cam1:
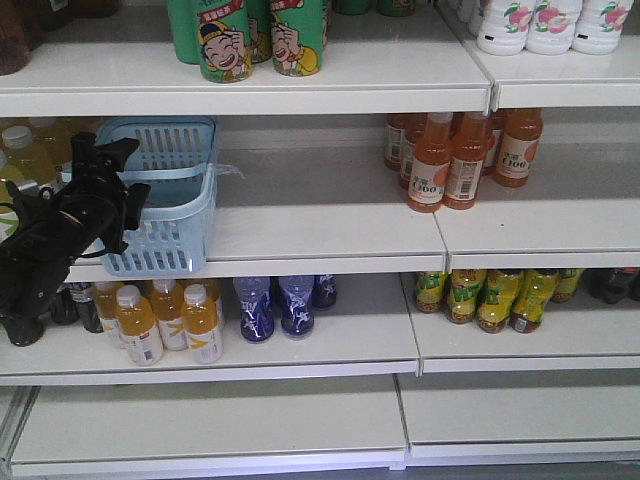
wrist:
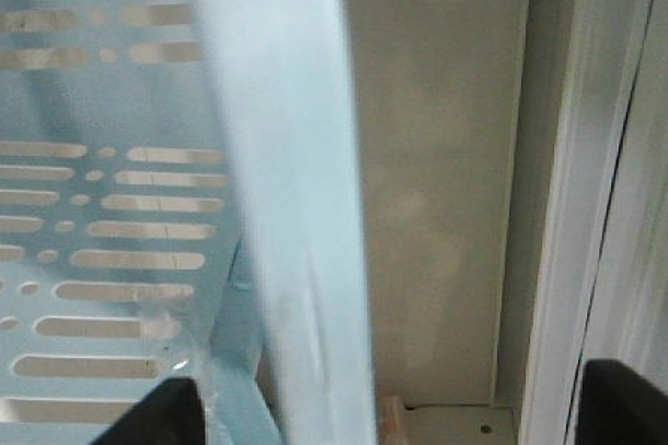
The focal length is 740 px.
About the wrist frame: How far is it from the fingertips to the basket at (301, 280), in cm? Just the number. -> 4.9
